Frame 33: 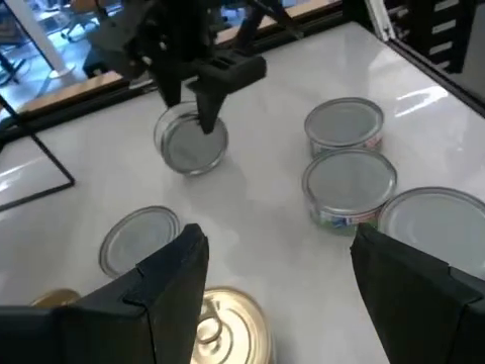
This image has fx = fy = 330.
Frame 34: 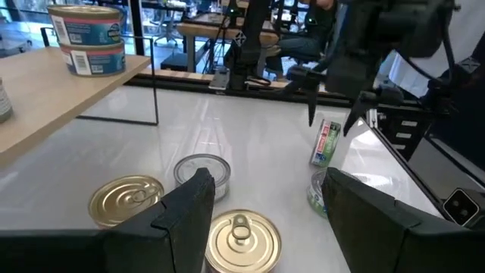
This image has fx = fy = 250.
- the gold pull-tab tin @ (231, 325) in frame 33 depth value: 0.227 metres.
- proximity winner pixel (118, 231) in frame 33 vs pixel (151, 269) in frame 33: Pixel (151, 269) in frame 33.
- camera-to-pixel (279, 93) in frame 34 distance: 0.729 metres.
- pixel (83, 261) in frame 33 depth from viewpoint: 0.374 metres.
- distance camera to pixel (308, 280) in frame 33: 0.281 metres.
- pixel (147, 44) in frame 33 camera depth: 0.270 metres.
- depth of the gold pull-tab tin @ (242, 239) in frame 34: 0.269 metres.
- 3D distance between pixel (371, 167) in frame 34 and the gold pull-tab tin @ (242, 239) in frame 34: 0.339 metres.
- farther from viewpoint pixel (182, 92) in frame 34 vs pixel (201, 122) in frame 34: Pixel (182, 92) in frame 34.
